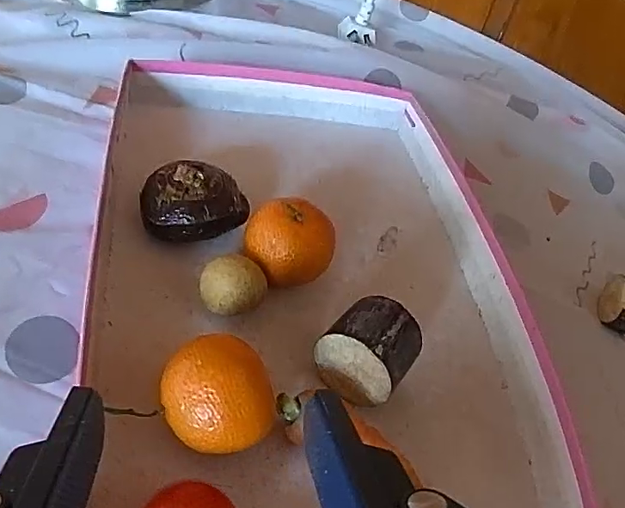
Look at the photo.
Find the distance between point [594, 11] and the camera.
Depth: 46cm.
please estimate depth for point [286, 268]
Around 22cm.
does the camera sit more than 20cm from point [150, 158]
yes
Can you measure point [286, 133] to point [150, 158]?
Around 9cm, point to point.
